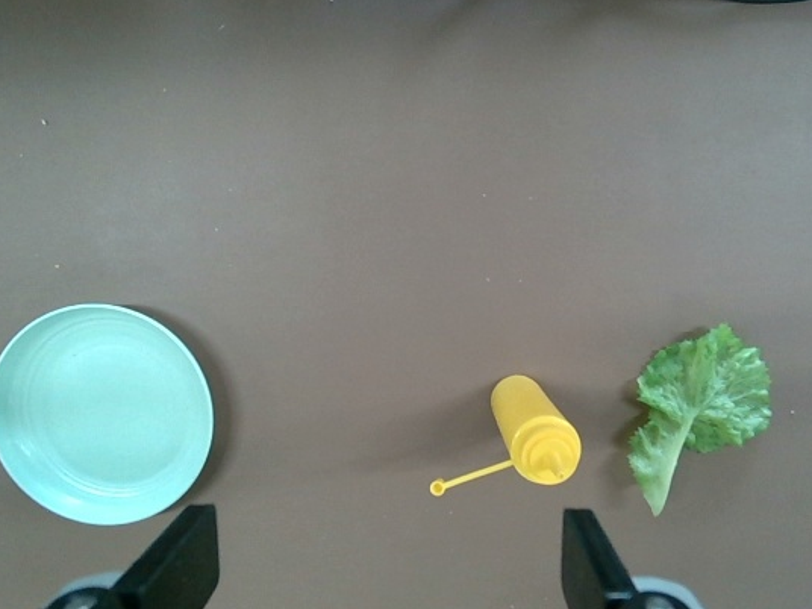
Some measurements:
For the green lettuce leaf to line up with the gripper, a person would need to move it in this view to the left.
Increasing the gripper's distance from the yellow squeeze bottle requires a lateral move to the left.
